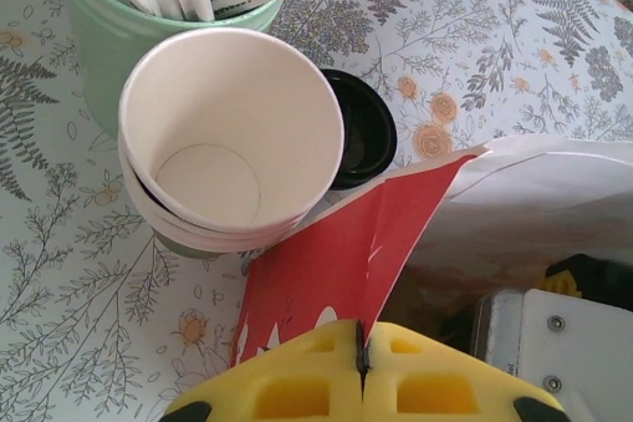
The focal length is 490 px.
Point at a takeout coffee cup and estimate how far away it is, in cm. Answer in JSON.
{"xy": [230, 123], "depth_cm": 27.0}
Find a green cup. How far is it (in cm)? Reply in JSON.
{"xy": [112, 34], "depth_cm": 20.9}
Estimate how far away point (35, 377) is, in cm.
26.7
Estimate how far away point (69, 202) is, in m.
0.302
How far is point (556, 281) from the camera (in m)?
0.234
